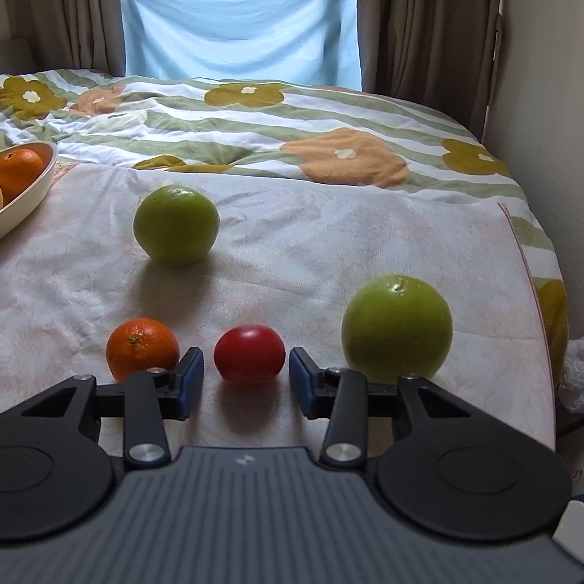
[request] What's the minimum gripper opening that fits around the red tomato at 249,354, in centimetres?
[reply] 3.1
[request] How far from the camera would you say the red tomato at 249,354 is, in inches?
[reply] 5.2
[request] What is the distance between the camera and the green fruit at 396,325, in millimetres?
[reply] 129
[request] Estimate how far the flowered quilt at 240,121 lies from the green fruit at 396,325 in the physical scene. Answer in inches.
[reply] 32.0
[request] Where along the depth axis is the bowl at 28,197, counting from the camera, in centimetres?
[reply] 24.6
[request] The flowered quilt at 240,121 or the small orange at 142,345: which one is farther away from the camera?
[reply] flowered quilt
